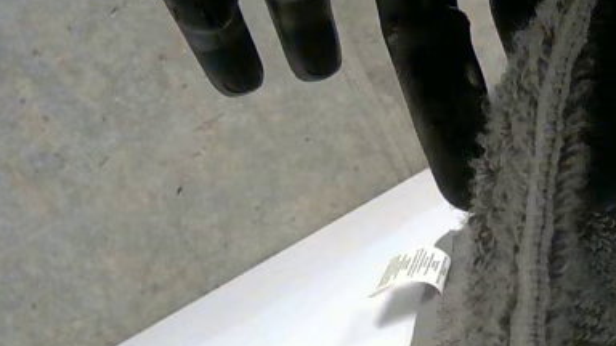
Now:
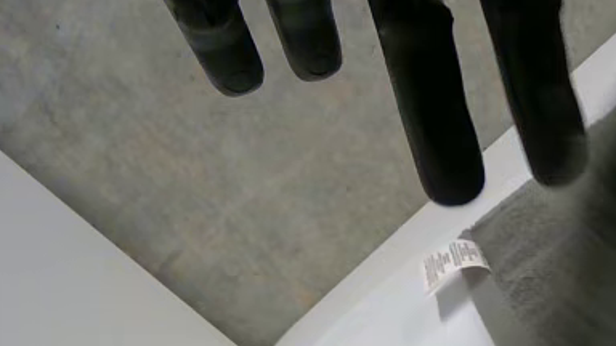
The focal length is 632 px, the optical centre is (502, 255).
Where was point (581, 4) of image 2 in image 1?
[346, 163]
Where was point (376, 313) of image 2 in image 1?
out of view
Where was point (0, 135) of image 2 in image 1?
out of view
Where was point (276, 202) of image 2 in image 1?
out of view
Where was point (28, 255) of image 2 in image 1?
out of view
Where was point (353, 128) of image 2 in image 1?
[59, 240]
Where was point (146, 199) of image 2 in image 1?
out of view
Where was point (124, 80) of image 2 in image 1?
out of view
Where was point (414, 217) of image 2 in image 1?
out of view
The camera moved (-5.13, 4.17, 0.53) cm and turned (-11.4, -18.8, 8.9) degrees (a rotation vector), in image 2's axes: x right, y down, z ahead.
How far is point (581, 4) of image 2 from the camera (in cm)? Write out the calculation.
Match in image 1: (346, 163)
Lens distortion: small
With the camera's turn undone = (346, 163) rotated by (11.4, 18.8, -8.9) degrees = (532, 43)
Disparity in x = 532 − 581 = -49 px
Pixels from centre = 532 − 502 = 30 px
Depth = (focal length × move right − pixels from centre × move ahead) / disparity = (632 × (-5.13) − 30 × 0.53) / (-49) = (-3242.16 − 15.9) / (-49) = -3258.06 / (-49) = 66.5 cm
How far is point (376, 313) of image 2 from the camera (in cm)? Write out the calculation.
Match in image 1: out of view, so can't triangulate
Depth by eye ≈ 54.0 cm
